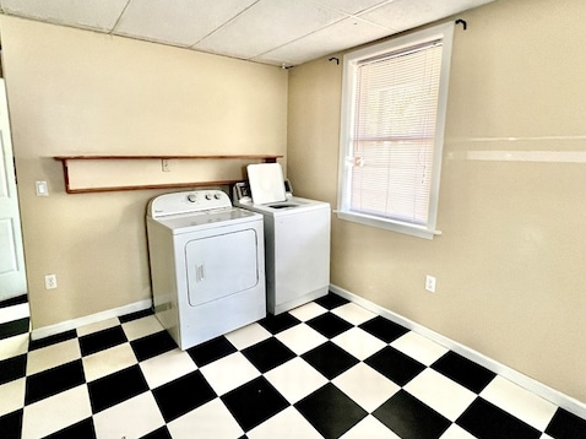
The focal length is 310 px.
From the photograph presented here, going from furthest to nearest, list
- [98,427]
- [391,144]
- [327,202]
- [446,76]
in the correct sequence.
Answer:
[327,202], [391,144], [446,76], [98,427]

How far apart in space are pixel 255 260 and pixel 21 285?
2.29 meters

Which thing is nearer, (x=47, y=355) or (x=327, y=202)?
(x=47, y=355)

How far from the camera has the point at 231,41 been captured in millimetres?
2297

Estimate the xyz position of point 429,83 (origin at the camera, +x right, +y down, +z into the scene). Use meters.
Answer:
(0.95, -0.95, 2.11)

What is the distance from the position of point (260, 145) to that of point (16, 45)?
193 centimetres

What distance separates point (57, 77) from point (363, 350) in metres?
2.82

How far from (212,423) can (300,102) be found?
270 cm

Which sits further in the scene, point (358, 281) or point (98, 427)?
point (358, 281)

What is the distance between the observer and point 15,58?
6.12 feet

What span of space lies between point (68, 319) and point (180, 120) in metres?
1.78

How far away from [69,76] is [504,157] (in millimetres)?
2860

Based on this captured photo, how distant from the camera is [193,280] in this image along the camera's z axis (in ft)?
6.96

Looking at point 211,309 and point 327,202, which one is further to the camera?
point 327,202

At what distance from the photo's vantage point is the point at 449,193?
6.79ft

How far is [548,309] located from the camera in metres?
1.75

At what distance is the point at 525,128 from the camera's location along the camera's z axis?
66.7 inches

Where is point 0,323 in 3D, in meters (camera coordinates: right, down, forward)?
(-2.33, 0.82, 2.45)

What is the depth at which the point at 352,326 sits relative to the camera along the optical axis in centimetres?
250

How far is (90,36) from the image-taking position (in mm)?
2078

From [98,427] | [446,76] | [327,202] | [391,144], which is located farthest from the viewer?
[327,202]

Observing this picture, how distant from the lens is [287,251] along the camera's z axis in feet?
8.42

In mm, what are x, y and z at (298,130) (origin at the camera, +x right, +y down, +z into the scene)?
(52, -929, 3140)
